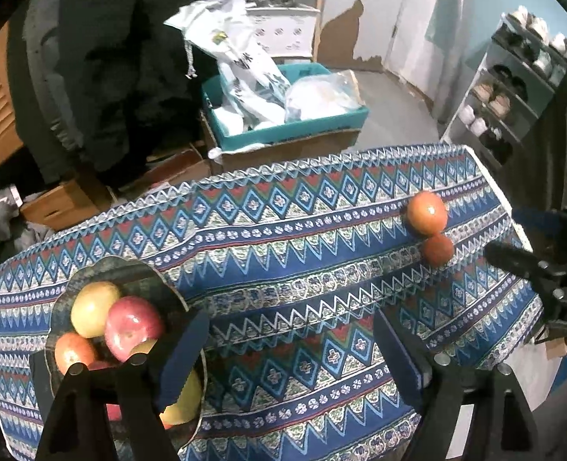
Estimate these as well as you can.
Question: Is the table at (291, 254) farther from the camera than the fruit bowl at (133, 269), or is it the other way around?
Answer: The table is further away.

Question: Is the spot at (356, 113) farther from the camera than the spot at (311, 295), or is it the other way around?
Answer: The spot at (356, 113) is further away.

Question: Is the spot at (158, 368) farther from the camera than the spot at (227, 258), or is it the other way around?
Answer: The spot at (227, 258) is further away.

